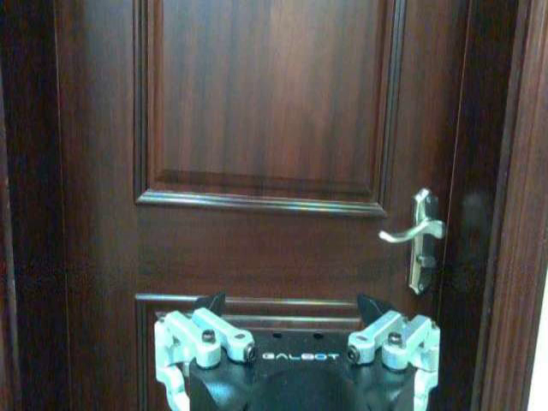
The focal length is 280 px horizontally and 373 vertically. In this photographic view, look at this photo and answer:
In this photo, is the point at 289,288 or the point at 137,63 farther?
the point at 289,288

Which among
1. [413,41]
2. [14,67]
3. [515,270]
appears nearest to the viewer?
[14,67]

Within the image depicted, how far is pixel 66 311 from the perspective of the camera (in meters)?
0.43

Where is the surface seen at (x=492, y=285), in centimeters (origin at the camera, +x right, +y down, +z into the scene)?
(32.1, 8.5, 41.0)

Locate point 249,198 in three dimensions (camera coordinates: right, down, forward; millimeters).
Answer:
(-44, -13, 450)

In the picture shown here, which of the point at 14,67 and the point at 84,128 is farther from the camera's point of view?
the point at 84,128

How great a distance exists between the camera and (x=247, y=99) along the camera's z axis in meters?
0.43

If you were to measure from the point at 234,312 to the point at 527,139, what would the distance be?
47.2 centimetres

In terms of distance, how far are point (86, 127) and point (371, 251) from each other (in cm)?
47.7

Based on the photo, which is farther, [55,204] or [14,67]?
[55,204]

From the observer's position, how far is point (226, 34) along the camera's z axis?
0.41 m

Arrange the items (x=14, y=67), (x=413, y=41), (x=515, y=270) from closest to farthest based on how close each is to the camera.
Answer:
1. (x=14, y=67)
2. (x=515, y=270)
3. (x=413, y=41)

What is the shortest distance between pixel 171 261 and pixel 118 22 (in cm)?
27.7

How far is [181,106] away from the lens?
42.2cm

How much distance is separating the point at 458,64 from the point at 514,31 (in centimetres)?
8.7

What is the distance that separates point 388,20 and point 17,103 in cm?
51.7

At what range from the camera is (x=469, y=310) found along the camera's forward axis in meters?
0.44

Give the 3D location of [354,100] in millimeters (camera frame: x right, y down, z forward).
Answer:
(124, -131, 447)

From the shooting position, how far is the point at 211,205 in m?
0.45

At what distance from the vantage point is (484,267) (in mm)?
415

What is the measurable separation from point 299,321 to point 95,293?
1.097 feet

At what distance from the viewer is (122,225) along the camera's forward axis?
0.43 m

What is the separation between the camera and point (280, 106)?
43.6 cm
